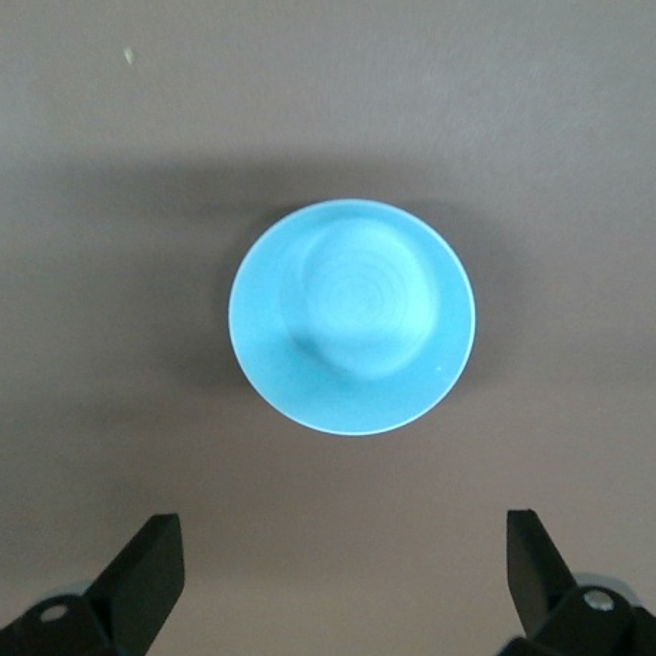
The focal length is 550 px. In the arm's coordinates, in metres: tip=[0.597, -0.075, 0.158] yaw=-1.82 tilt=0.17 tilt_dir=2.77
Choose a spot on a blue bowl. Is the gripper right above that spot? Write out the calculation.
Blue bowl: at (354, 311)
Spot straight below the gripper: (365, 346)
Error right in the image ≈ -0.005 m
Error up in the image ≈ 0.021 m
Image right, in the arm's axes = (cos(yaw), sin(yaw)) = (cos(-1.82), sin(-1.82)) = (-0.247, -0.969)
Image up, in the arm's axes = (-sin(yaw), cos(yaw)) = (0.969, -0.247)
Move = error right * image right + error up * image up = -0.005 * (-0.247, -0.969) + 0.021 * (0.969, -0.247) = (0.022, 0.000) m
New position = tip + move = (0.597, -0.075) + (0.022, 0.000) = (0.619, -0.075) m
Distance to move = sqrt(0.022^2 + 0.000^2) = 0.022 m
Lined up (within 0.02 m)? 0.022 >= 0.02, so no
